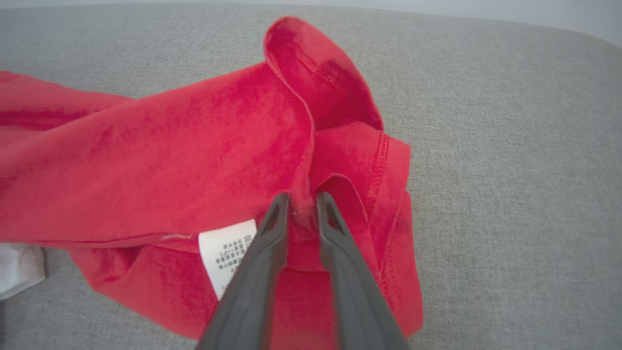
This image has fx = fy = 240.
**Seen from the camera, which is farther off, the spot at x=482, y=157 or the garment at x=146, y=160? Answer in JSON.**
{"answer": "spot at x=482, y=157"}

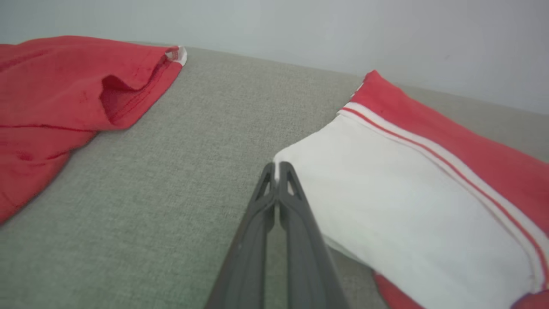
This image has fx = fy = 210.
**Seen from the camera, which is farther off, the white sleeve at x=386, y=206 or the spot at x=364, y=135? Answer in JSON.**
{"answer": "spot at x=364, y=135"}

